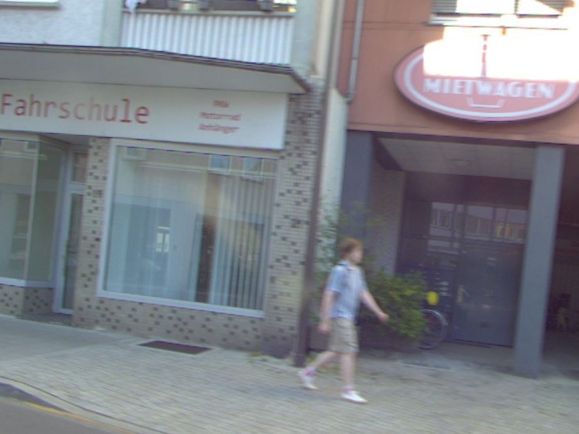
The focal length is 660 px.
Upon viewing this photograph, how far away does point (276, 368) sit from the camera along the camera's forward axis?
871 centimetres

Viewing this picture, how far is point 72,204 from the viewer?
39.9 ft

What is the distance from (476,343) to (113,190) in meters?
7.60

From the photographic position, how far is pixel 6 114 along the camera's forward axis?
38.2ft

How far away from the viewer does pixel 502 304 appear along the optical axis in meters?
13.6

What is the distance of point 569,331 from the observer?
20113 mm

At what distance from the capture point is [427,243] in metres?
14.3

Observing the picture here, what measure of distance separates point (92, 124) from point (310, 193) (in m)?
3.75

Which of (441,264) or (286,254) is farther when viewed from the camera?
(441,264)

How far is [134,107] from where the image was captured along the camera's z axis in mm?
10848

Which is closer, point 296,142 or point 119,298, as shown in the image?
point 296,142

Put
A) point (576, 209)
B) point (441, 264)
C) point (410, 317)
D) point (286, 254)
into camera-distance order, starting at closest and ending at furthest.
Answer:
point (286, 254), point (410, 317), point (441, 264), point (576, 209)

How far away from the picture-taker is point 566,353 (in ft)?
44.3

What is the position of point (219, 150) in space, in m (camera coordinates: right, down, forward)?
(-1.03, -0.94, 10.36)

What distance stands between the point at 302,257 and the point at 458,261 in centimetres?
549

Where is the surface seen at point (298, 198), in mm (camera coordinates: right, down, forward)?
(151, -256, 9770)

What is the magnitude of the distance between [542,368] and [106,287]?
7175 mm

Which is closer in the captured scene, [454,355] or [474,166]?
[454,355]

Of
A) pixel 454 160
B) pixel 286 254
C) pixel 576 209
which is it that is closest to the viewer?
pixel 286 254

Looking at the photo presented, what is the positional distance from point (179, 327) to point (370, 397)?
3.85 meters

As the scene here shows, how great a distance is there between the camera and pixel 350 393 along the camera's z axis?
7.40m

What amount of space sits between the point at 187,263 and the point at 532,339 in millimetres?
5700

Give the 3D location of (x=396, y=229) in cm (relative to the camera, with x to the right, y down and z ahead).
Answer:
(234, 27, 1420)
